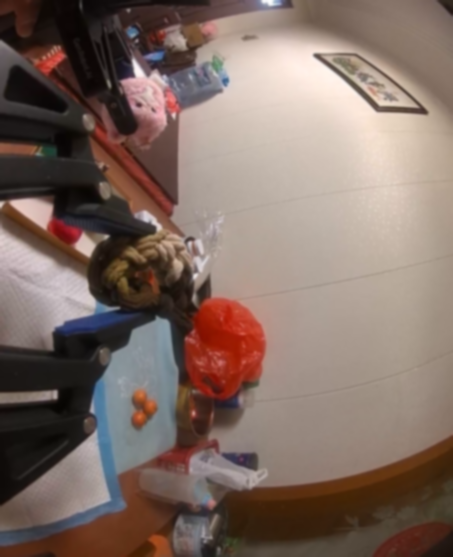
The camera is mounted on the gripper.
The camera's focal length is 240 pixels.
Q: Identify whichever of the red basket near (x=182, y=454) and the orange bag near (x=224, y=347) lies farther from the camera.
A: The orange bag
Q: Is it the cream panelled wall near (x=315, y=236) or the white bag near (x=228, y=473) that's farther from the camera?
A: The cream panelled wall
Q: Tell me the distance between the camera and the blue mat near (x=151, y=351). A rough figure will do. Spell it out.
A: Five hundred sixty-two millimetres
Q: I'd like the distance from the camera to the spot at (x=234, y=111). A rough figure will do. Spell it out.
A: One thousand two hundred seventy millimetres
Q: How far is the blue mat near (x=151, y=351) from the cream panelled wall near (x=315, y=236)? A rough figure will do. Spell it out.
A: Seven hundred thirty-four millimetres
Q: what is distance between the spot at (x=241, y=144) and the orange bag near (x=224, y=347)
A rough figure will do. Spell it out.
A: One thousand sixty-eight millimetres
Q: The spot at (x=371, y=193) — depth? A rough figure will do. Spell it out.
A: Eight hundred seventy-one millimetres
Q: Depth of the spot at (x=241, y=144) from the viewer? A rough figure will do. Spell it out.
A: One thousand one hundred fifty-two millimetres
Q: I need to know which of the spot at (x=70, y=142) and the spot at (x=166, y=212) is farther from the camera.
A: The spot at (x=166, y=212)
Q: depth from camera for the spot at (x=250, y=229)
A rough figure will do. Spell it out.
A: Nine hundred eighty-three millimetres
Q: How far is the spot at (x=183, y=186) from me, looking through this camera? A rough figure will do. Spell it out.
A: One thousand one hundred sixty-two millimetres
